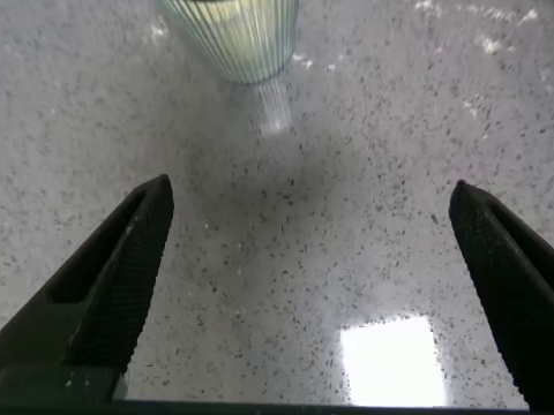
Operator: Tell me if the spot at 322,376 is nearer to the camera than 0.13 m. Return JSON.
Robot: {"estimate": false}
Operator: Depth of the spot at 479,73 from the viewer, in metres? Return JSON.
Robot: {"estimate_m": 0.256}
